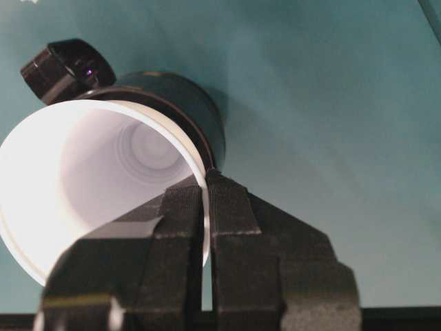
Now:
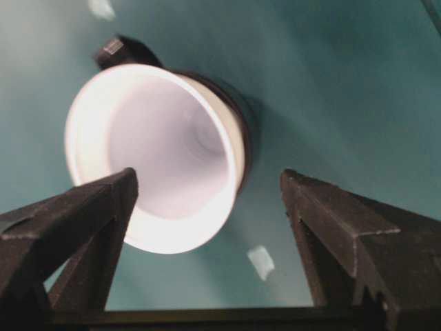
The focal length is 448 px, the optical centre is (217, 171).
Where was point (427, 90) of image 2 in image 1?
[406, 72]
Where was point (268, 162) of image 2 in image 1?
[234, 156]
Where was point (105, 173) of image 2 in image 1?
[52, 208]
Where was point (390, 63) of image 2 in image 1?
[366, 43]
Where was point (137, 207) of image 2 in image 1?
hidden
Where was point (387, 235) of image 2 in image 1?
on the gripper
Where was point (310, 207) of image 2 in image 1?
on the gripper
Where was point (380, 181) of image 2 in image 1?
[355, 170]
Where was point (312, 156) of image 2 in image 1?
[282, 148]
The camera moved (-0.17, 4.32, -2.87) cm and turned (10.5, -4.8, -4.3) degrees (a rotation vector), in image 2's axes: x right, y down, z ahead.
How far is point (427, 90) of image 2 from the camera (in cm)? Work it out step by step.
Same point in image 1: (406, 72)
Lens distortion: small
Corrected for the turn = (406, 72) rotated by (-10.5, 4.8, 4.3) degrees = (451, 169)
Disparity in y = 169 - 90 = 79 px
Pixels from centre = 169 - 171 = -2 px
Depth = (focal length * move down - pixels from centre * move ahead) / disparity = (448 * 4.32 - (-2) * (-2.87)) / 79 = (1935.36 - 5.74) / 79 = 1929.62 / 79 = 24.4 cm
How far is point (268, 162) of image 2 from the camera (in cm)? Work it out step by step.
Same point in image 1: (234, 156)
Lens distortion: small
Corrected for the turn = (234, 156) rotated by (-10.5, 4.8, 4.3) degrees = (270, 242)
Disparity in y = 242 - 162 = 80 px
Pixels from centre = 242 - 171 = 71 px
Depth = (focal length * move down - pixels from centre * move ahead) / disparity = (448 * 4.32 - 71 * (-2.87)) / 80 = (1935.36 - (-203.77)) / 80 = 2139.13 / 80 = 26.7 cm
